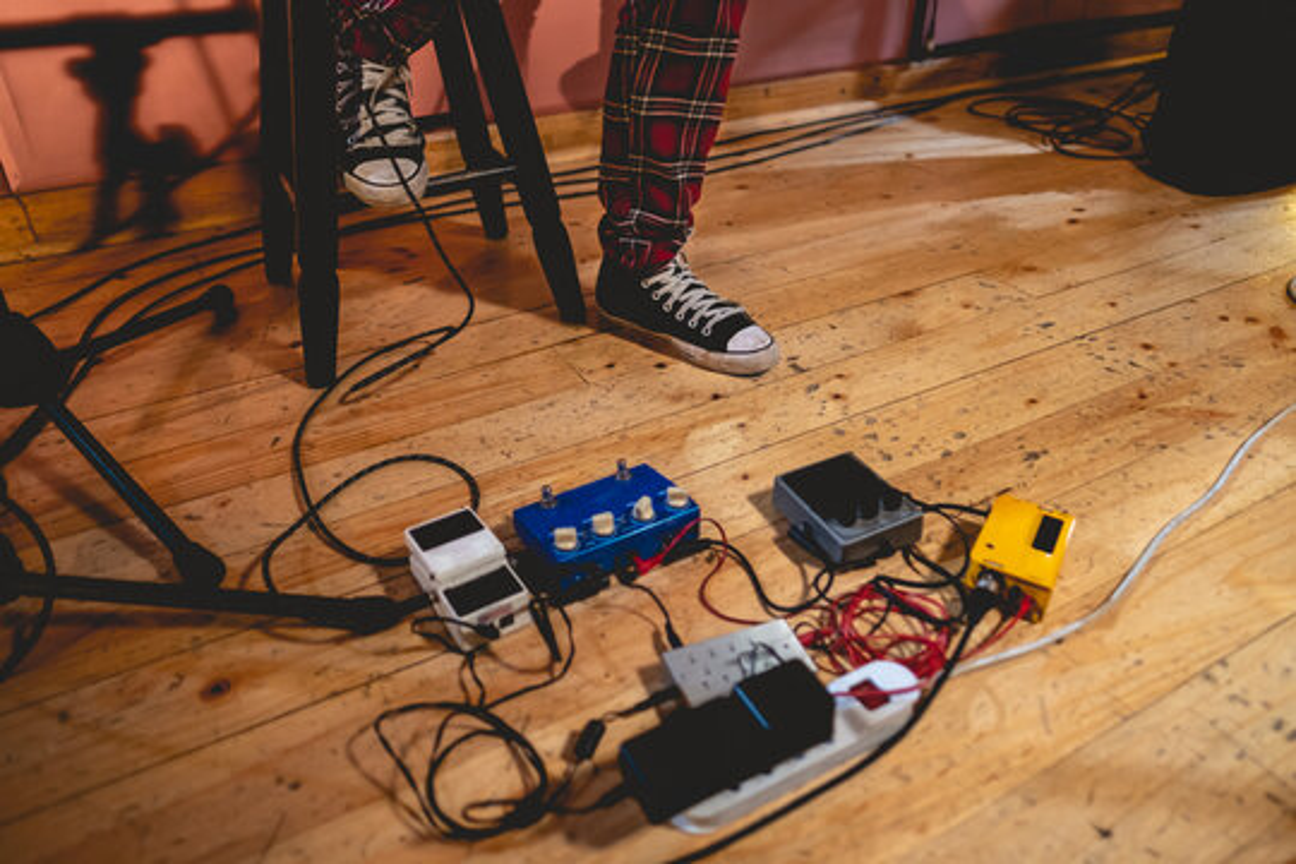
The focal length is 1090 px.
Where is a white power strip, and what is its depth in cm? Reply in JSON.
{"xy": [800, 769], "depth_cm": 82.6}
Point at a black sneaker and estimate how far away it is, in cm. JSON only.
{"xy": [685, 318], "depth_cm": 132.9}
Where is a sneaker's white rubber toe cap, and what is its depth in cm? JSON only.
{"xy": [387, 181], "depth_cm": 124.0}
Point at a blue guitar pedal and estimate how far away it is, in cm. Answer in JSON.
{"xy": [606, 526], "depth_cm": 98.8}
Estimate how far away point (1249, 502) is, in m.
1.080
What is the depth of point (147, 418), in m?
1.251
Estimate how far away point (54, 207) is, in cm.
158.9
